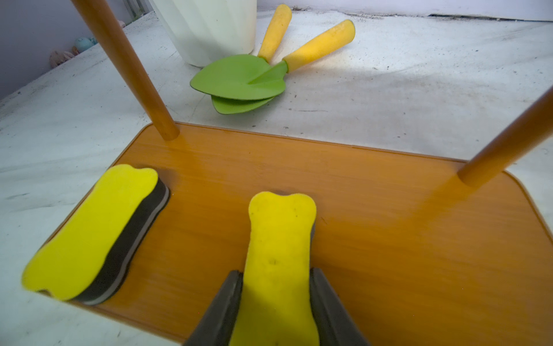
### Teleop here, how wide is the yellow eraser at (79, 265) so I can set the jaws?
approx. 4.1 cm

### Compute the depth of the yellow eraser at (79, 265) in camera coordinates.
approx. 9.6 cm

